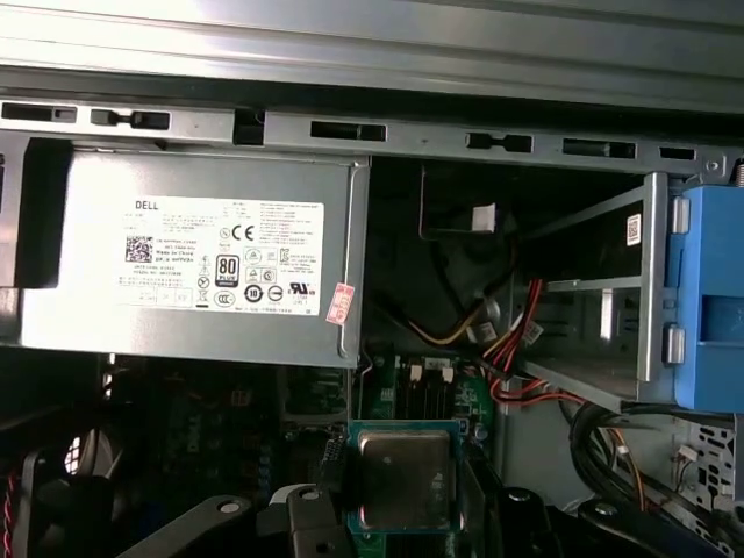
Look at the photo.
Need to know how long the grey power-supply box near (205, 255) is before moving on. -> Somewhere around 114 mm.
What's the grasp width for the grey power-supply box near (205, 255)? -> About 78 mm, judging by the image.
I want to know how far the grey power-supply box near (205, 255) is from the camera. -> Estimated at 173 mm.
